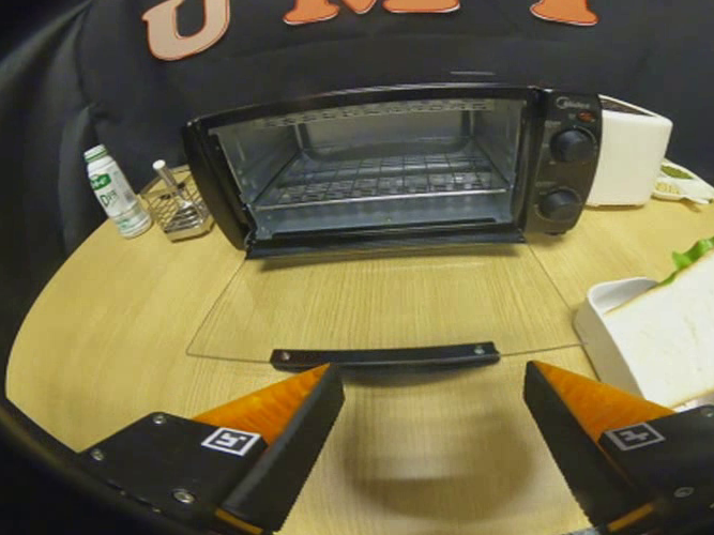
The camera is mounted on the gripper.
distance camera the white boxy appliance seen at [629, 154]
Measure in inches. 11.5 inches from the camera.
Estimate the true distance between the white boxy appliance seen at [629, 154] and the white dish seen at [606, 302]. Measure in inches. That's roughly 9.0 inches.
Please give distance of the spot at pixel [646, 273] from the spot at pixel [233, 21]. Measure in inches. My estimate is 36.0 inches.
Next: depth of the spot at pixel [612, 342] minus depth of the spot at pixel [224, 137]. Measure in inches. My estimate is -4.6 inches.
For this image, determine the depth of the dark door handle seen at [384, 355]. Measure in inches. About 9.2 inches.
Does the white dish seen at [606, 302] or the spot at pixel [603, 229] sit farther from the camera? I think the spot at pixel [603, 229].
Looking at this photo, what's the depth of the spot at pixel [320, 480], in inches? I'd say 7.4 inches.
